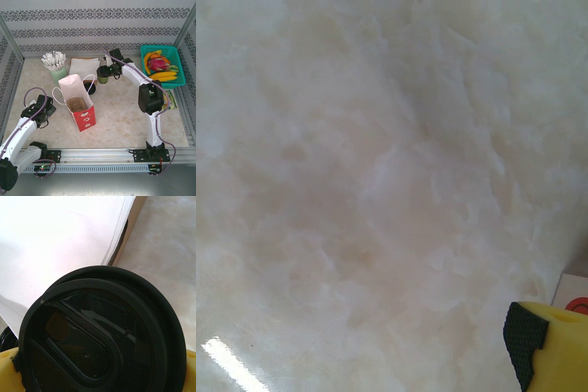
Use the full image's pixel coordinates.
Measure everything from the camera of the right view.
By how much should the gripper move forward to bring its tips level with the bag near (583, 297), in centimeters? 7.3
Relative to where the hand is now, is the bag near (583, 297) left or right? right
